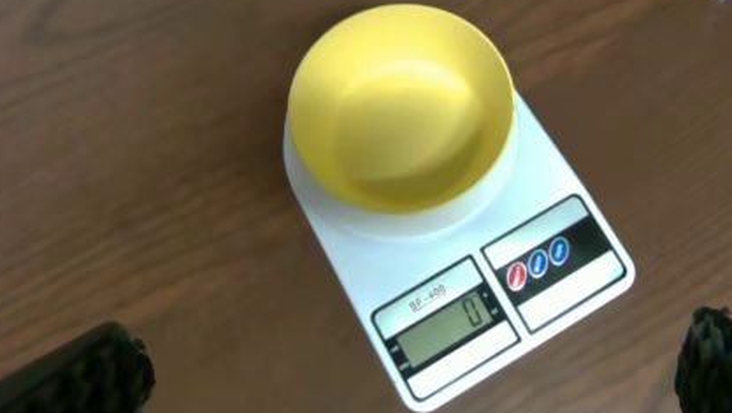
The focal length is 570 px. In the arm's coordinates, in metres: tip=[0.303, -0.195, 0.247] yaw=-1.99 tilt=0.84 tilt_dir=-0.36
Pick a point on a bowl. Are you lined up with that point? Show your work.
Bowl: at (401, 108)
Spot straight below the gripper: (436, 374)
Offset right in the picture ≈ -0.019 m
Offset up in the picture ≈ 0.147 m
Picture right, in the arm's axes = (cos(yaw), sin(yaw)) = (cos(-1.99), sin(-1.99)) = (-0.407, -0.913)
Picture up, in the arm's axes = (-sin(yaw), cos(yaw)) = (0.913, -0.407)
Move = offset right × picture right + offset up × picture up = -0.019 × (-0.407, -0.913) + 0.147 × (0.913, -0.407) = (0.142, -0.042) m
Target = tip + move = (0.303, -0.195) + (0.142, -0.042) = (0.445, -0.237) m
Distance to move = √(0.142² + (-0.042)²) = 0.148 m
Lined up (within 0.02 m)? 0.148 ≥ 0.02, so no
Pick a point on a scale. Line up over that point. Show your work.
Scale: at (550, 215)
Spot straight below the gripper: (436, 374)
Offset right in the picture ≈ 0.067 m
Offset up in the picture ≈ 0.088 m
Picture right, in the arm's axes = (cos(yaw), sin(yaw)) = (cos(-1.99), sin(-1.99)) = (-0.407, -0.913)
Picture up, in the arm's axes = (-sin(yaw), cos(yaw)) = (0.913, -0.407)
Move = offset right × picture right + offset up × picture up = 0.067 × (-0.407, -0.913) + 0.088 × (0.913, -0.407) = (0.053, -0.097) m
Target = tip + move = (0.303, -0.195) + (0.053, -0.097) = (0.356, -0.292) m
Distance to move = √(0.053² + (-0.097)²) = 0.111 m
Already lined up (within 0.02 m)? 0.111 ≥ 0.02, so no
